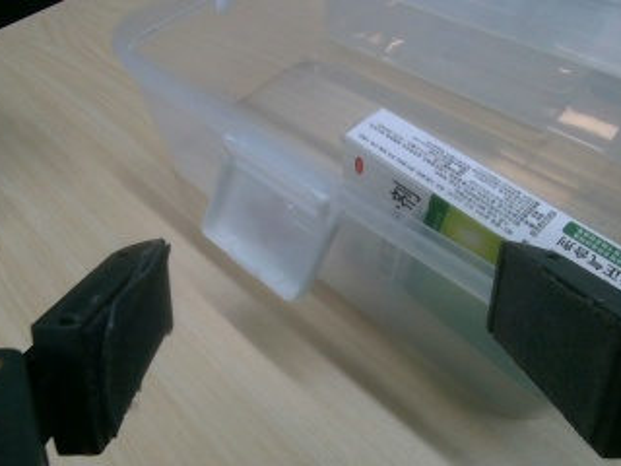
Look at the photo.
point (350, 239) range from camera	207 millimetres
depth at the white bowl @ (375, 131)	No white bowl in view
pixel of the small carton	(501, 220)
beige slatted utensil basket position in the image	Not visible
